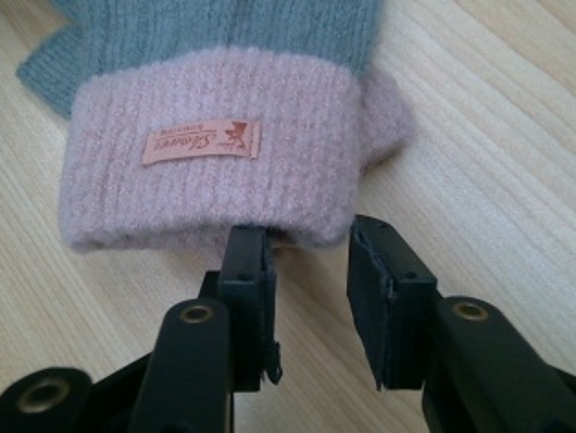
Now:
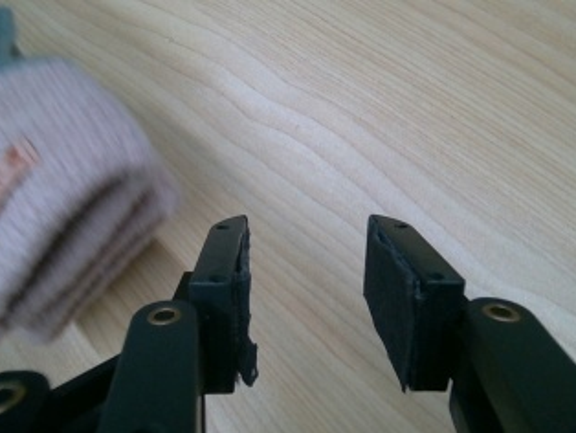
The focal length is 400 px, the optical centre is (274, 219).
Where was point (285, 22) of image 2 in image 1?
out of view
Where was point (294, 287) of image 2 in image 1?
[486, 160]
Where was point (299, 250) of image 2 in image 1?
[496, 116]
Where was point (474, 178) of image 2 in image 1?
out of view
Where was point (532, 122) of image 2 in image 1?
out of view
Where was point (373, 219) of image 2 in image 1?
on the gripper
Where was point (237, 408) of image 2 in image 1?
hidden
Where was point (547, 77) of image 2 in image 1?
out of view
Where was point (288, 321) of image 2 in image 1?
[477, 202]
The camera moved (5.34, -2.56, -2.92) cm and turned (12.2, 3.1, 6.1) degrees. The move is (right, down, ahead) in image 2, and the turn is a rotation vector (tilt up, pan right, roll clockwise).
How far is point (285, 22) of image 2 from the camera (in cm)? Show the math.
Match in image 1: out of view, so can't triangulate
Depth by eye ≈ 21.7 cm
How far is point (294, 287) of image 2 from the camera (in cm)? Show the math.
Match in image 1: (486, 160)
Lens distortion: small
Corrected for the turn = (486, 160) rotated by (-12.2, -3.1, -6.1) degrees = (454, 226)
Shift in x = 454 - 294 = 160 px
Pixels from centre = 454 - 274 = 180 px
Depth = (focal length × move right - pixels from centre × move ahead) / shift = (400 × 5.34 - 180 × (-2.92)) / 160 = (2136 - (-525.6)) / 160 = 2661.6 / 160 = 16.6 cm
